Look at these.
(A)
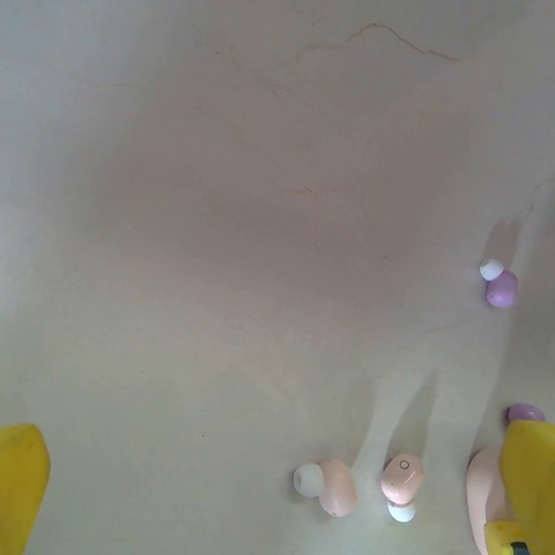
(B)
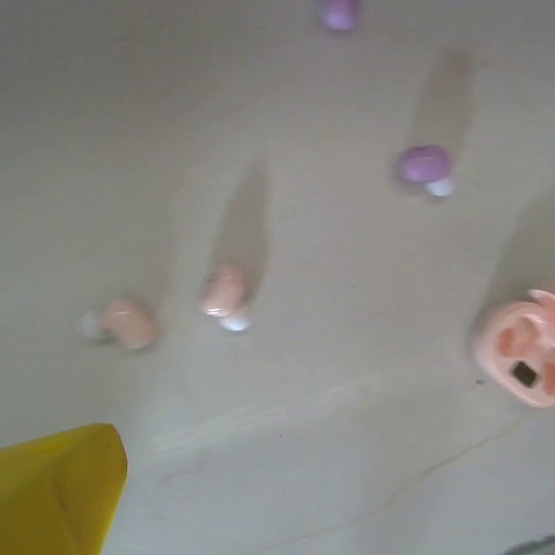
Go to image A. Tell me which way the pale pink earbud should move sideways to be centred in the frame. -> left
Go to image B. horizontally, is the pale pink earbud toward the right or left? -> left
